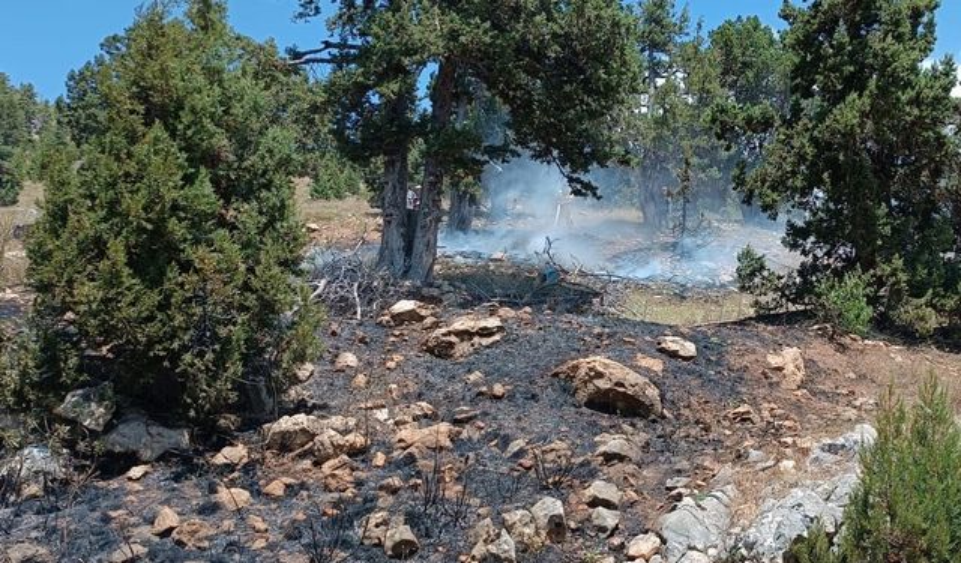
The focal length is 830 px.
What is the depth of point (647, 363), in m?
6.645
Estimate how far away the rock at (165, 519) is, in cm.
423.4
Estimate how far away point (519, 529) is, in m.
4.293
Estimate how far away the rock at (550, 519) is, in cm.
435.9
